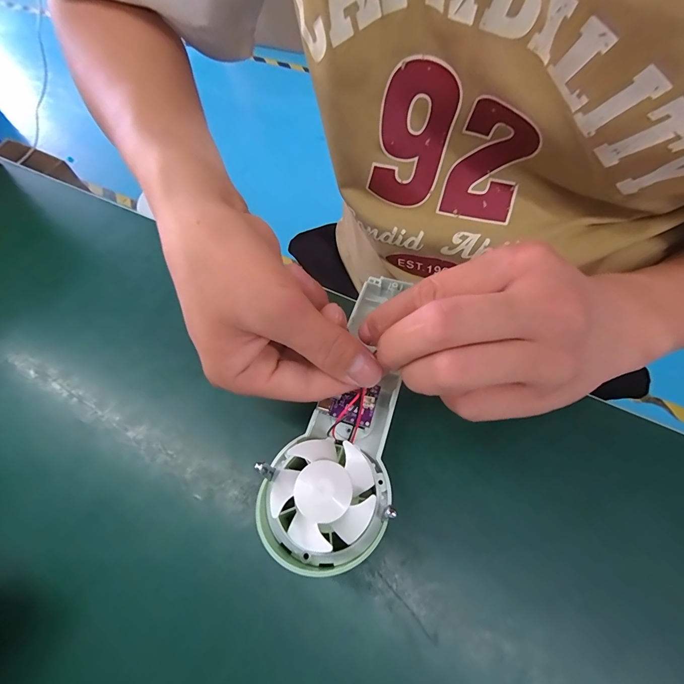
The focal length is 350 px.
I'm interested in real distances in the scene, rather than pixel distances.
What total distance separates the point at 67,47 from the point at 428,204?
0.24 m

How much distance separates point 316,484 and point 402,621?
0.279 feet

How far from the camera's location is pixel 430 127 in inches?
8.85

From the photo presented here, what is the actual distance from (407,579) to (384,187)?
0.787 feet

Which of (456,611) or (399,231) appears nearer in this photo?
(456,611)

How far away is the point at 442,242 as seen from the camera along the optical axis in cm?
25.1

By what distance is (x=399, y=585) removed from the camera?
0.18 m

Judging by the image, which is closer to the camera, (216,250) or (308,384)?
(216,250)

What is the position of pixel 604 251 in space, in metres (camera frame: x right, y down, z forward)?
(0.182, -0.063, 0.240)

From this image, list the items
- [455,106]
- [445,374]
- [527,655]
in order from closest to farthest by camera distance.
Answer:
1. [445,374]
2. [527,655]
3. [455,106]

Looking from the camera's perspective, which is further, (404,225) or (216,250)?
(404,225)

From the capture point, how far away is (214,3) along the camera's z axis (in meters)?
0.21

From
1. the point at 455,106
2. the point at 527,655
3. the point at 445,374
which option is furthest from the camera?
the point at 455,106

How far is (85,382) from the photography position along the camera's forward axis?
23.9cm

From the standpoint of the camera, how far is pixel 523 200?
24.4 centimetres

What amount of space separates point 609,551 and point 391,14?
1.006 ft

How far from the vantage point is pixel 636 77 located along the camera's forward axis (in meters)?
0.15

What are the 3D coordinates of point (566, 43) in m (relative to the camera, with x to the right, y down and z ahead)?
(0.099, -0.132, 0.153)

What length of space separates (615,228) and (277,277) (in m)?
0.24

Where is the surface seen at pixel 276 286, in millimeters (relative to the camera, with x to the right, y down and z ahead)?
(-28, -23, 147)

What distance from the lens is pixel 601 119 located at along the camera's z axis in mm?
171

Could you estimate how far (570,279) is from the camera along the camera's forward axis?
0.13m

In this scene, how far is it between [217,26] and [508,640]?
1.293 ft
